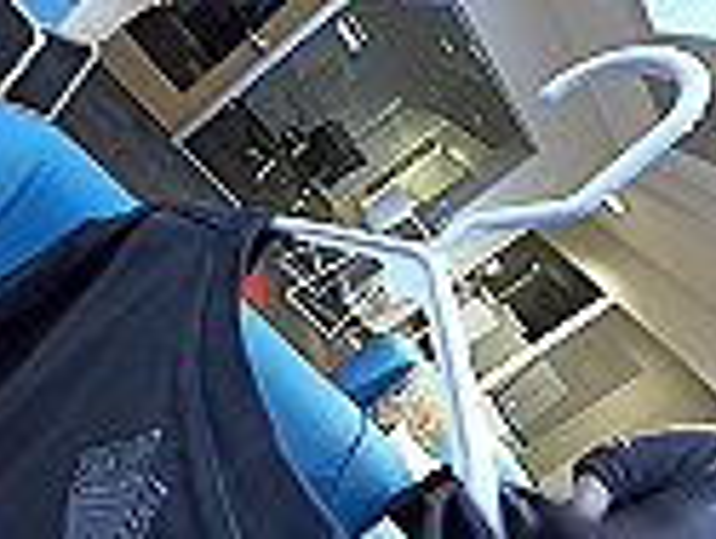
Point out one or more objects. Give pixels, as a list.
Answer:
- hanger (455, 358)

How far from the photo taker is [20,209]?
70.1 centimetres

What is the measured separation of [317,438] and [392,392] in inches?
33.08

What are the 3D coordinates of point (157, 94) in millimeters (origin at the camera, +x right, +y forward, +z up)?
(-1263, 3323, 1104)

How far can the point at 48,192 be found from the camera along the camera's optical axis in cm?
70.8

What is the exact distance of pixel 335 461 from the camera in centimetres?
91.4

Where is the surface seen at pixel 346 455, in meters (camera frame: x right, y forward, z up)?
(-0.020, 0.928, -0.339)

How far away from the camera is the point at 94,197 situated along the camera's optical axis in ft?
2.413

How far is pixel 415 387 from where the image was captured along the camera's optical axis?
1.729 m

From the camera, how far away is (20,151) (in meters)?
0.673

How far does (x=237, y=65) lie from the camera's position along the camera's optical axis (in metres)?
3.333

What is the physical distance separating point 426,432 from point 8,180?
1.430 metres

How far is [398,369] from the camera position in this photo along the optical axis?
1707 millimetres
